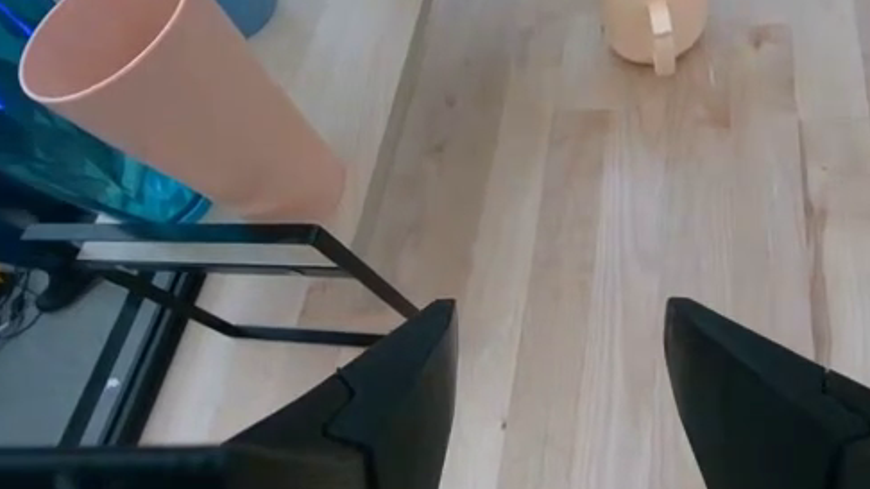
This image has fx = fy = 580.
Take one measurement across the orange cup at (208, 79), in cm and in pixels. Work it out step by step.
Physical span ≈ 6.7 cm
Endpoints: (156, 168), (238, 31)
Span in the image = √((238 - 156)² + (168 - 31)²) = 160 px
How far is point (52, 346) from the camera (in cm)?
52.9
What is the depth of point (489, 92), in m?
0.53
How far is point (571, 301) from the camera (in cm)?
41.0
